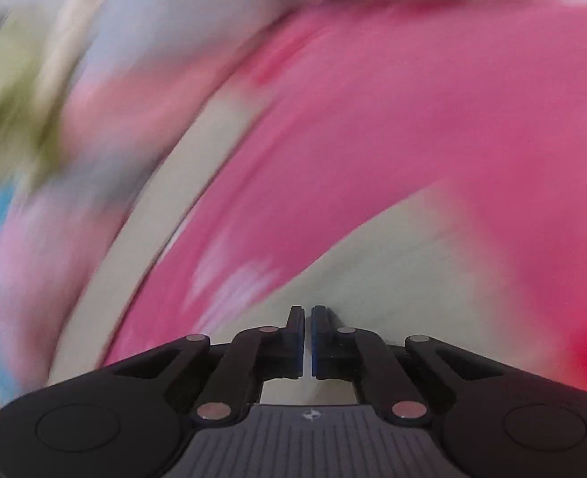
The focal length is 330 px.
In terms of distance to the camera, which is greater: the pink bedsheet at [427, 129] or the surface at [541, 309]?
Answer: pink bedsheet at [427, 129]
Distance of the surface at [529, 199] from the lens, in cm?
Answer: 14.7
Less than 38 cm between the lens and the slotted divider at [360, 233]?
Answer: no slotted divider visible
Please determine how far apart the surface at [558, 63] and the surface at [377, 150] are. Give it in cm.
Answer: 15.8
